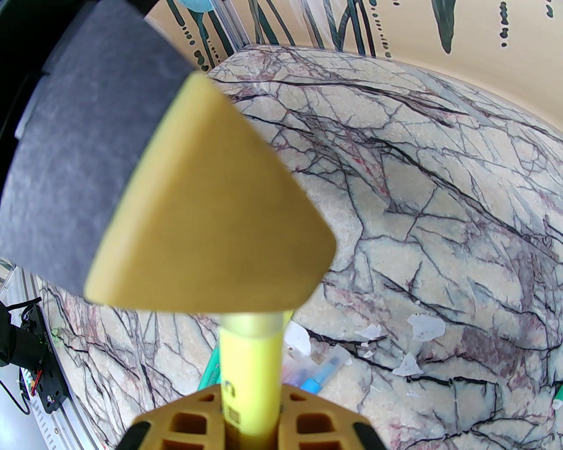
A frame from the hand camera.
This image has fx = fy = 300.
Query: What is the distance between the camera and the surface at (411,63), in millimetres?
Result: 403 mm.
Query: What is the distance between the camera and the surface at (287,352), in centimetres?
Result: 23.8 cm.
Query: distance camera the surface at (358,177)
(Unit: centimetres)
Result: 30.6 cm.
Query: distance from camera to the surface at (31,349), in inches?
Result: 12.0 in.
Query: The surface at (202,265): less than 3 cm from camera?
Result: No.
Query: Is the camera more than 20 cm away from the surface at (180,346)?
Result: Yes.
